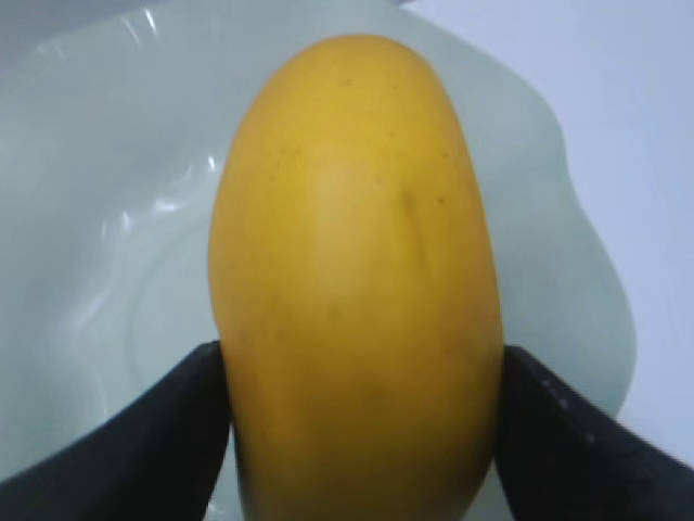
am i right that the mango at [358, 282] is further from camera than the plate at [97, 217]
No

